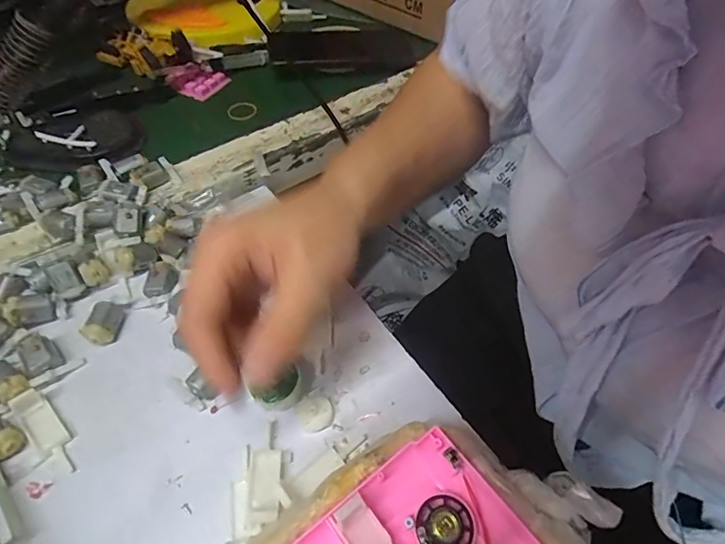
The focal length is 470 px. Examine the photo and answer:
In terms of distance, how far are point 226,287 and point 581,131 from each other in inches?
7.33

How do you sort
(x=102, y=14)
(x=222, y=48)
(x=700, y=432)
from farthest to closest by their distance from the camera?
(x=102, y=14)
(x=222, y=48)
(x=700, y=432)

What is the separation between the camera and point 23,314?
33.9 centimetres

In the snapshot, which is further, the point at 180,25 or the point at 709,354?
the point at 180,25

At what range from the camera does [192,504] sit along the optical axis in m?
0.280

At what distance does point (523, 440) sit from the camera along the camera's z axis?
0.415 metres

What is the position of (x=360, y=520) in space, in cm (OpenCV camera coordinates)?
(0.0, 12.1, 23.4)

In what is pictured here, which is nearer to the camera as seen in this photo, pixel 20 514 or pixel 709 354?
pixel 709 354

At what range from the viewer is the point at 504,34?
0.935 feet

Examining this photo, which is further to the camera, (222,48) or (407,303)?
(407,303)

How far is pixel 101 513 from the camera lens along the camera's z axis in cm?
27.9

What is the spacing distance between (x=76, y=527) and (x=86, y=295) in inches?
6.37

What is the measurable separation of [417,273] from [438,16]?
54.5 centimetres

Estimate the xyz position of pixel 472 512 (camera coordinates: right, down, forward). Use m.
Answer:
(0.056, 0.122, 0.240)

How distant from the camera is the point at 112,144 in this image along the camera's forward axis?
1.480ft

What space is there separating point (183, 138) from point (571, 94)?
1.304 ft

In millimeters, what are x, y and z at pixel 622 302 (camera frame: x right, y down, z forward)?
(115, 14, 201)

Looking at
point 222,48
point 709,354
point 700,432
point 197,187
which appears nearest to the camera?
point 709,354

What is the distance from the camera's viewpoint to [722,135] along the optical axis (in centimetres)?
16.7

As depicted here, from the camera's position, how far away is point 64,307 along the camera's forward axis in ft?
1.167

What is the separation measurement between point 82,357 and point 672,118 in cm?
37.4

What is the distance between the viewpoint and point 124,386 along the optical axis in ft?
1.068

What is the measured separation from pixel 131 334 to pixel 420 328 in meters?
0.243
